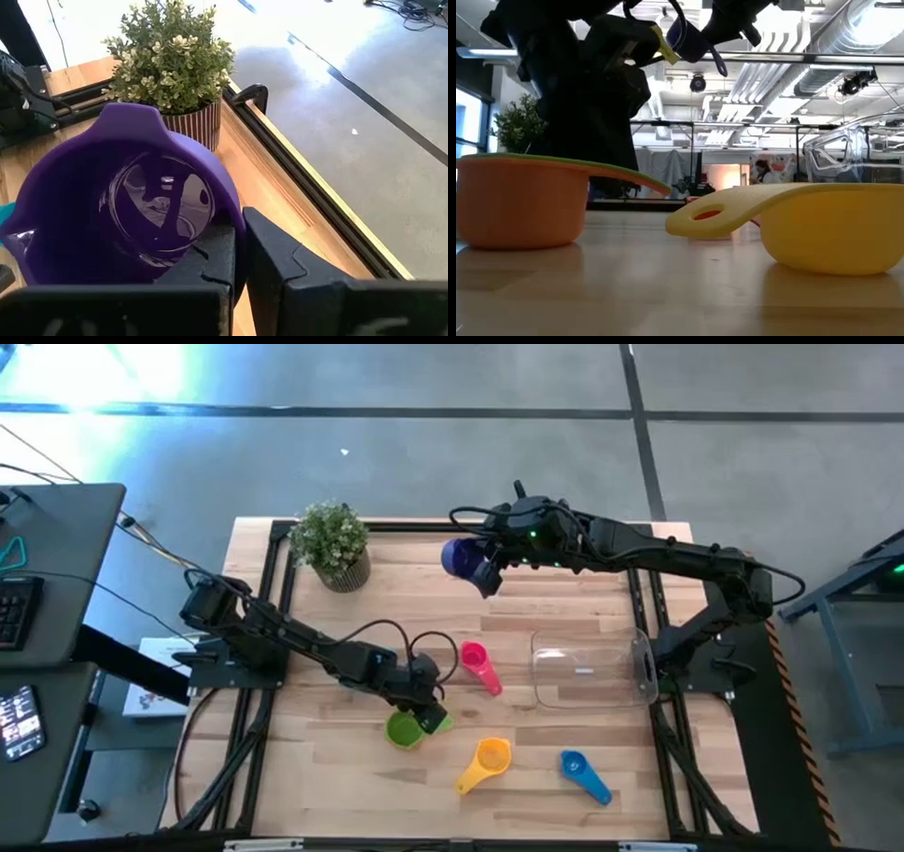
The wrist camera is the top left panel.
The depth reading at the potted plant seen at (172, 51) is 0.35 m.
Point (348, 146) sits 1.77 m from the camera.
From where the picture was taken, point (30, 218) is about 0.10 m away.
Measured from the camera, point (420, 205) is 1.54 m away.
